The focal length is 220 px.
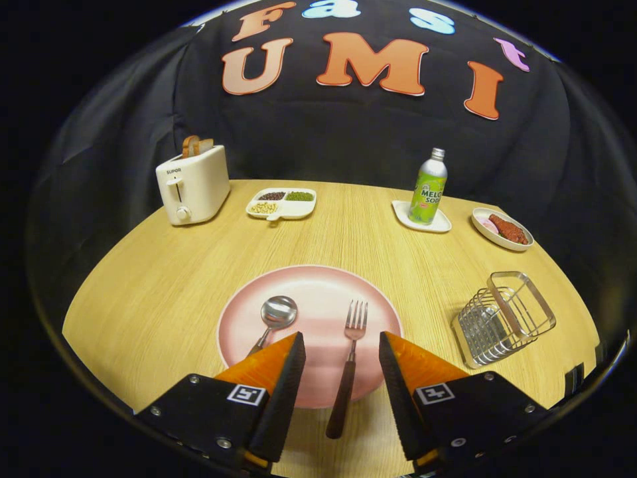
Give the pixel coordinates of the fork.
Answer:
[348,362]

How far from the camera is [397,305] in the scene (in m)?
0.265

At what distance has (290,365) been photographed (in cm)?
9.8

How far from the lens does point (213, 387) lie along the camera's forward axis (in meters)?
0.063

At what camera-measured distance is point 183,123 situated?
2.108ft

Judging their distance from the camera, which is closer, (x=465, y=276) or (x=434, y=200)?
(x=465, y=276)

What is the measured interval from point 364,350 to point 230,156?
2.725 ft

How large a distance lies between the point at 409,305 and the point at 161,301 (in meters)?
0.358

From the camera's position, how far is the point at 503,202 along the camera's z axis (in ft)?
2.070

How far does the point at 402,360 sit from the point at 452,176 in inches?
29.82

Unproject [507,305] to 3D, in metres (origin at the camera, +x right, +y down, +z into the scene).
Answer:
(0.175, 0.071, 0.137)

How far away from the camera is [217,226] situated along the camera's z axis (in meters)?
0.425

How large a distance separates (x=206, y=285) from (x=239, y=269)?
0.061 m

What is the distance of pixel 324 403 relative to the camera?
0.144m

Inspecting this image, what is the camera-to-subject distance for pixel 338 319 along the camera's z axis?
23.9cm

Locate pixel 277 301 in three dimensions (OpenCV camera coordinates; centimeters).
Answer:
(-5.2, 8.6, 25.3)

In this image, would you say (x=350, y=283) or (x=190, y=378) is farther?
(x=350, y=283)
